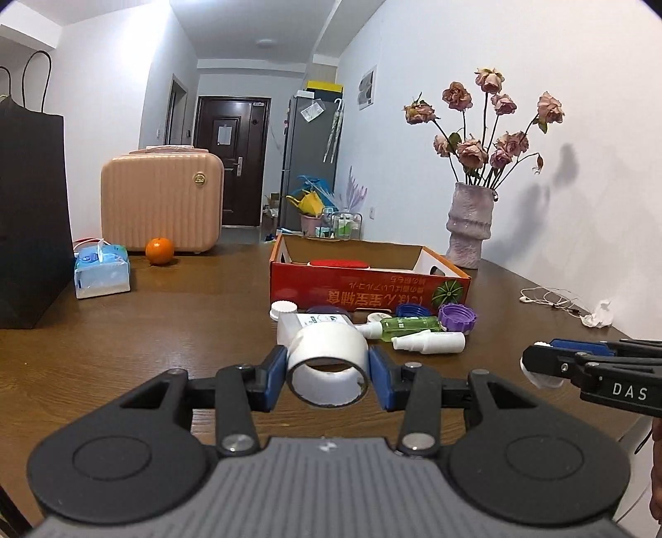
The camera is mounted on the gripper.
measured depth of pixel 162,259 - 591 millimetres
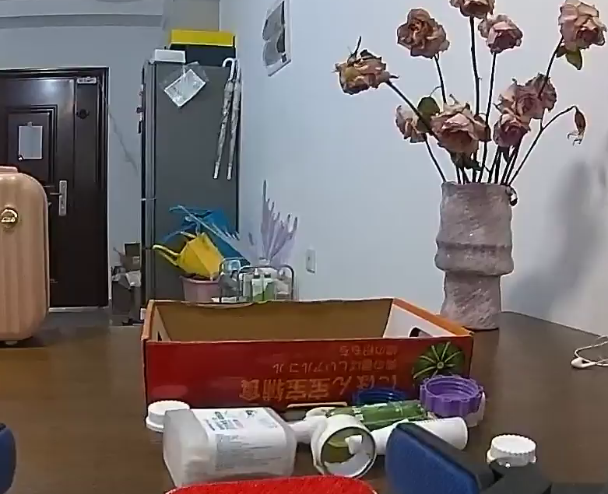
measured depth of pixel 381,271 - 1794 millimetres
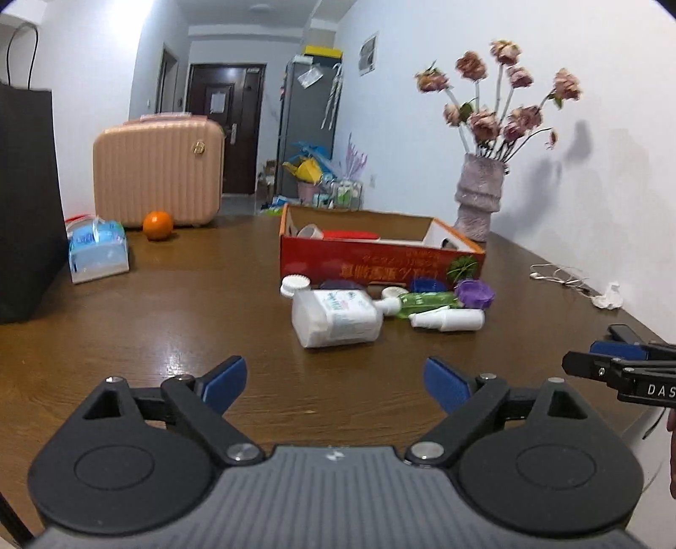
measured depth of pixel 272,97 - 4231 millimetres
